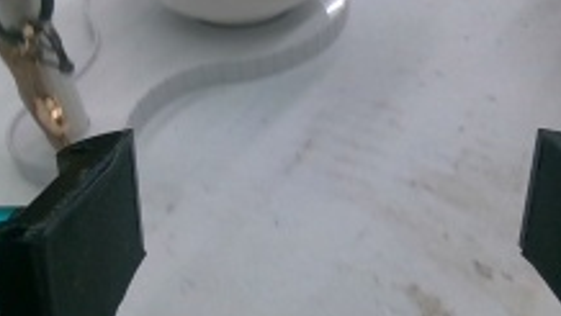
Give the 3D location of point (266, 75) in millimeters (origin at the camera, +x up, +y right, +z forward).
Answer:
(46, -8, 316)

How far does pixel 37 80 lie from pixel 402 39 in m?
0.213

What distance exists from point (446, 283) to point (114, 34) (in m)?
0.227

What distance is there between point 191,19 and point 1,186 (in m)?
0.142

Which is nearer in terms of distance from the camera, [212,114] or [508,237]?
[508,237]

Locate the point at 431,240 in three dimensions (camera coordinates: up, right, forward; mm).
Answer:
(-36, 65, 242)

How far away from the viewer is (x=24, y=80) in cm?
22.6

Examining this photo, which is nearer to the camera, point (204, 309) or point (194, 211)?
point (204, 309)

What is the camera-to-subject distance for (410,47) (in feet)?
1.107

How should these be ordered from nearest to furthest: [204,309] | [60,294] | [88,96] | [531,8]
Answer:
[60,294]
[204,309]
[88,96]
[531,8]

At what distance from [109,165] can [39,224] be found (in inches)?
0.83

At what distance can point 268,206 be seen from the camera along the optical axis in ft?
0.834

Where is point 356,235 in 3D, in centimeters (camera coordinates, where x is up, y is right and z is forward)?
(-3.4, 3.3, 24.4)

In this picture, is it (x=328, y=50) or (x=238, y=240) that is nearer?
(x=238, y=240)

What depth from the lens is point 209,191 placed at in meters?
0.261

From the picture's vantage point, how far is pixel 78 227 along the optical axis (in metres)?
0.080

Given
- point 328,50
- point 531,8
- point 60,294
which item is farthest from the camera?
point 531,8

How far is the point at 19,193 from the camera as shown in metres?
0.260

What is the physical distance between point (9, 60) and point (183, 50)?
0.110m

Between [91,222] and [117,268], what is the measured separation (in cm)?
1.3

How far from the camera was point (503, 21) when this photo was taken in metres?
0.356

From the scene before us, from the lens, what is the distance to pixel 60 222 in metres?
0.074

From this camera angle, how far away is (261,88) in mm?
311
